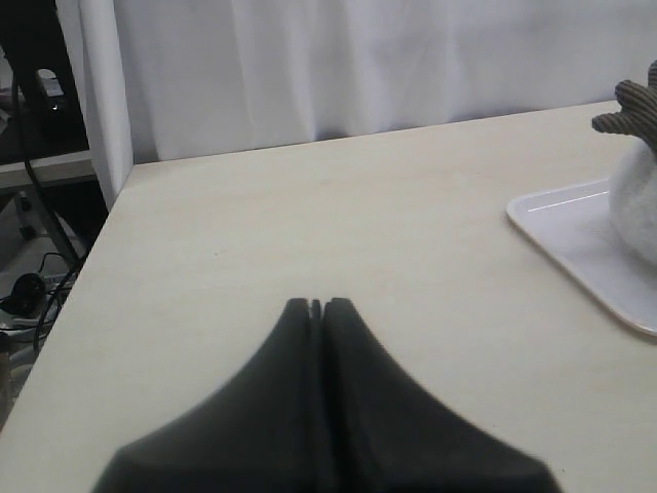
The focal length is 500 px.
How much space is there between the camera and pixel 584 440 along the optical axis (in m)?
0.282

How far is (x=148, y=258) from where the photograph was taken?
1.645 feet

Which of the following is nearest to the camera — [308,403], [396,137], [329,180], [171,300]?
[308,403]

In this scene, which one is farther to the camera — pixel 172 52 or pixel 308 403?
pixel 172 52

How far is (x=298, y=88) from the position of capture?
65.5cm

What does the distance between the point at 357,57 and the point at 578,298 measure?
1.309 feet

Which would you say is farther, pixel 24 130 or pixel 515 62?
pixel 24 130

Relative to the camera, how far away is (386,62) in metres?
0.647

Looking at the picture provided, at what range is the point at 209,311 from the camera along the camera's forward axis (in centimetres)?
42.1

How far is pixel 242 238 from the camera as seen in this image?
1.672 ft

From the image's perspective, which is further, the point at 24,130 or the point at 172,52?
the point at 24,130

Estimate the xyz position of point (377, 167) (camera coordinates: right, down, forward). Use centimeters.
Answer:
(6.1, -6.7, 60.4)

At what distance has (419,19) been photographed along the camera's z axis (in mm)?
621

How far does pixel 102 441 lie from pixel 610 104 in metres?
0.696

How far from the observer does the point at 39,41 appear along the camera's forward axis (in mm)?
665

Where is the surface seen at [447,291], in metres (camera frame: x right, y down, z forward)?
(0.096, 0.054, 0.402)

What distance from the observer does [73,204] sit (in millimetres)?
773

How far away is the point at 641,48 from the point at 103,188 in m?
0.717

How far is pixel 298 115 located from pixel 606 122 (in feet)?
1.324

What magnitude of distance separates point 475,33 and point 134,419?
1.868 ft

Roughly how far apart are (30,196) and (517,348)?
0.699 meters

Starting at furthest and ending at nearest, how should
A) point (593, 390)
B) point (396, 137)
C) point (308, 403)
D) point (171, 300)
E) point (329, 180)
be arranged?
point (396, 137) > point (329, 180) > point (171, 300) > point (593, 390) > point (308, 403)

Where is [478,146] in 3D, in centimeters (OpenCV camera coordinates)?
(18.6, -9.5, 62.0)
